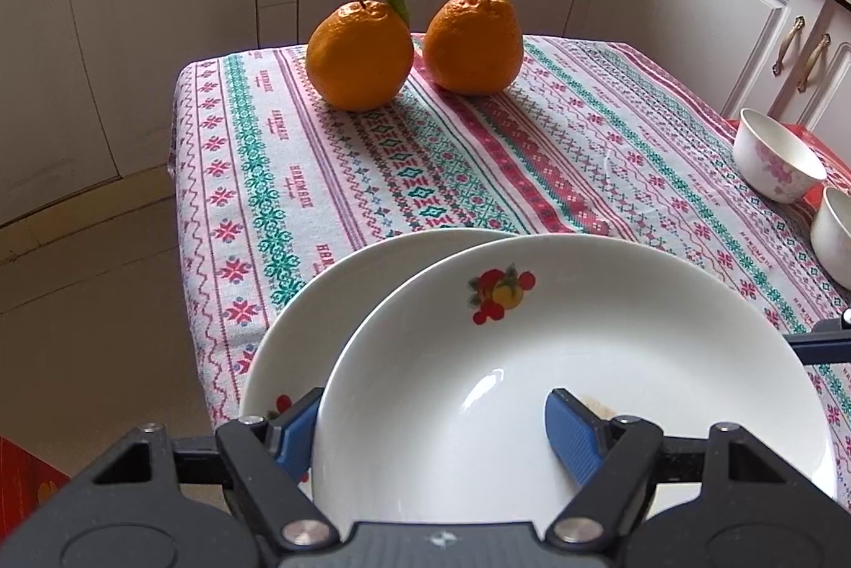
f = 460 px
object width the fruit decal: 0.016 m
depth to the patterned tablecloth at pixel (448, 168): 0.292 m
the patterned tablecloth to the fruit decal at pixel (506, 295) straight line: 0.145 m
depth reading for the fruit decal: 0.173 m
